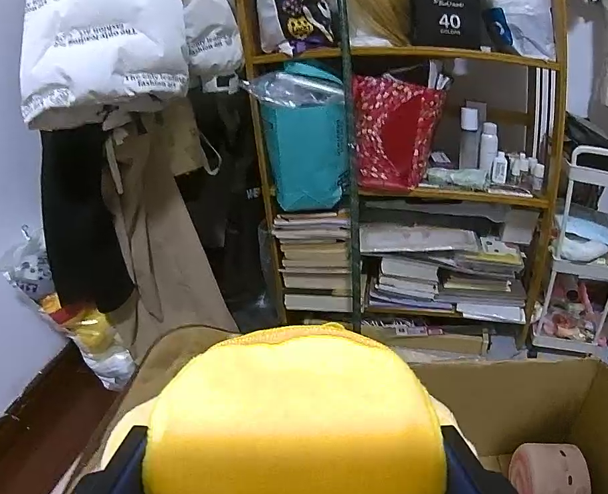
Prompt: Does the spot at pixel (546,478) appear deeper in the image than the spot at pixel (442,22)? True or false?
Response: false

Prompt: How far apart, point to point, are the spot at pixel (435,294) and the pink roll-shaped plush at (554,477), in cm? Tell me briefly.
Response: I'd say 81.3 cm.

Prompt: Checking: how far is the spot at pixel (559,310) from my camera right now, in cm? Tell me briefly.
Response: That's 100.1 cm.

